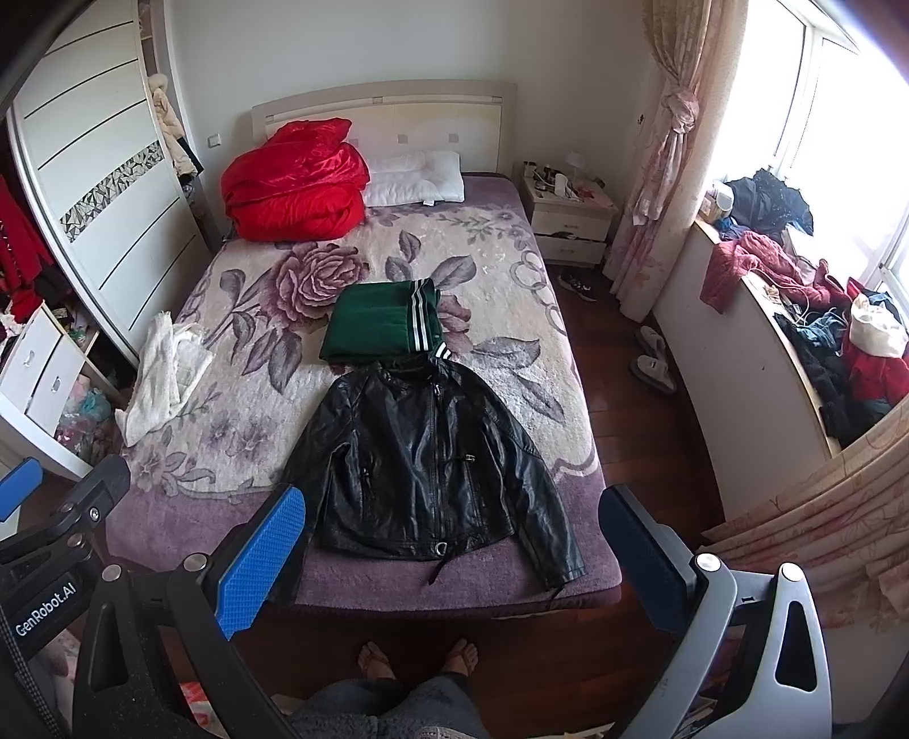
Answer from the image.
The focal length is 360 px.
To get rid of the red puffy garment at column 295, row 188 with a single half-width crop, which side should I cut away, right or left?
left
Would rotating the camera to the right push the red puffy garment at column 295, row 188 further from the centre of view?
yes
